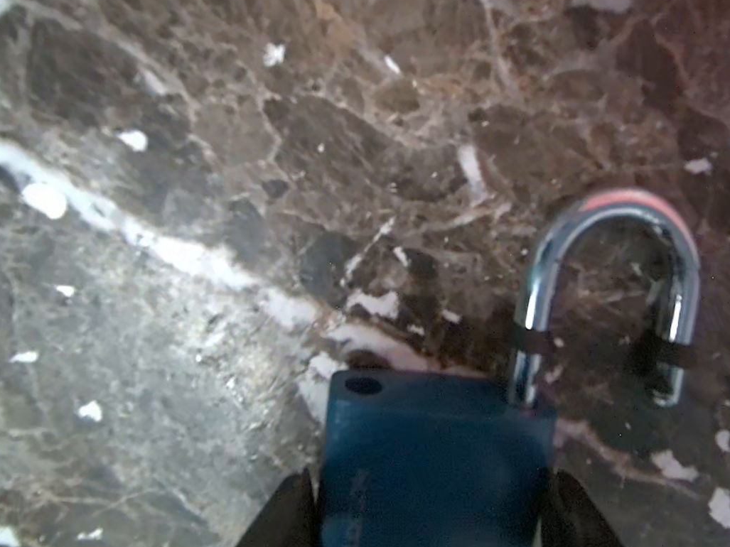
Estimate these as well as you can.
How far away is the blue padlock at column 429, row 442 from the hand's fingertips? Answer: 1.7 centimeters
